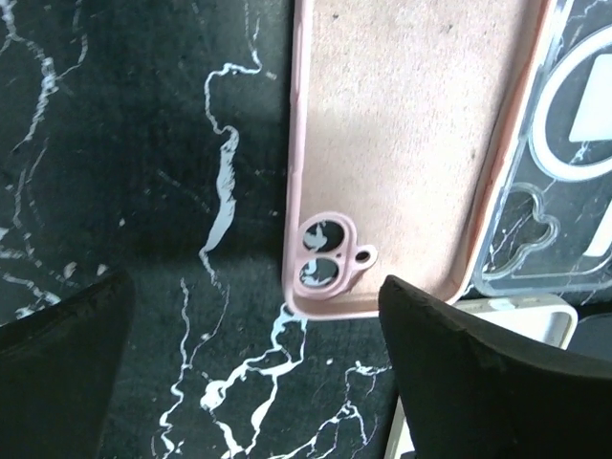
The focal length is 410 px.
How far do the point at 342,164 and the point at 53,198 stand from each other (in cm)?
10.1

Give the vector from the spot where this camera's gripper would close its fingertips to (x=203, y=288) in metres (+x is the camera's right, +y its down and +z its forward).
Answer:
(-0.023, 0.005, 0.015)

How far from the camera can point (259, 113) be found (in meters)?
0.135

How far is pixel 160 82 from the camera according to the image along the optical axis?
12.3 cm

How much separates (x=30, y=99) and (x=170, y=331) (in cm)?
10.2

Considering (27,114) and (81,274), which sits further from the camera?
(81,274)

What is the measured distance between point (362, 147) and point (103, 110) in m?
0.086

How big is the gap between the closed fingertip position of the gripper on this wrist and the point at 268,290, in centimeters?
2.3

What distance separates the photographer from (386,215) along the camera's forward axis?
162 millimetres

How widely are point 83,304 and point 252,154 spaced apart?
0.072 m

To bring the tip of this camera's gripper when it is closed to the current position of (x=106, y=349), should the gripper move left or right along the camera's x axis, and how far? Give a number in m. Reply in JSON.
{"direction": "left", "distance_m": 0.041}

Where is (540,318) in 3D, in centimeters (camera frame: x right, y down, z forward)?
(11.1, 4.3, 20.7)

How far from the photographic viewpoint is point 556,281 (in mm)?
199

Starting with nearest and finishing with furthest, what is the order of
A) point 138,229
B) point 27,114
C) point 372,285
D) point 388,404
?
point 27,114 → point 138,229 → point 372,285 → point 388,404

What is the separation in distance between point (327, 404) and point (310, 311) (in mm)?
72

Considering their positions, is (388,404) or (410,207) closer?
(410,207)

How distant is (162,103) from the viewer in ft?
0.415

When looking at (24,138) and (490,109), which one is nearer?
(24,138)

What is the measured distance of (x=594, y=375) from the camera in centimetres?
6.2

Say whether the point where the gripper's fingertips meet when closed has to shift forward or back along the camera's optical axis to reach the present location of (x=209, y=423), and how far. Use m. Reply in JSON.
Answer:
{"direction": "forward", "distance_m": 0.056}

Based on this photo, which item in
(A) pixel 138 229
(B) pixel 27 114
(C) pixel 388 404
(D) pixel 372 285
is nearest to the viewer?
(B) pixel 27 114

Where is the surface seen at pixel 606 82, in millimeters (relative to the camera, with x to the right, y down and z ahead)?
(104, -51, 155)

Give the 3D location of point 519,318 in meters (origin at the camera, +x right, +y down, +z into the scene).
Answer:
(0.100, 0.042, 0.204)

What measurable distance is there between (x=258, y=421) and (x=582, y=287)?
0.553ft

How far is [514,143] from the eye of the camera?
158 mm

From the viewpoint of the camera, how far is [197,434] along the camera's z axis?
8.13 inches

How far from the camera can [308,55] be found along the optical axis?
127mm
